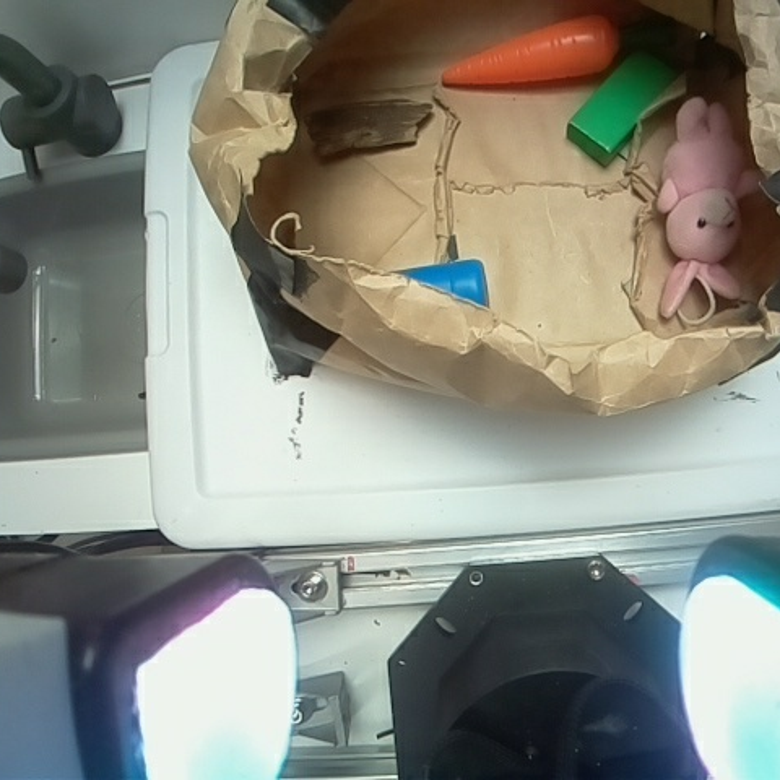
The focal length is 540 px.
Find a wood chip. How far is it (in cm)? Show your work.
Position in the image: (366, 127)
Edges: (311, 135), (429, 117)
Size in pixels = √((429 - 311)² + (135 - 117)²) = 119 px
Physical size ≈ 6.5 cm
Distance from the camera = focal length · physical size / size in pixels = 540 · 6.5 / 119 = 29.5 cm
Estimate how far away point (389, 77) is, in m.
0.290
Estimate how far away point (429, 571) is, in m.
0.277
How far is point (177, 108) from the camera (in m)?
0.285
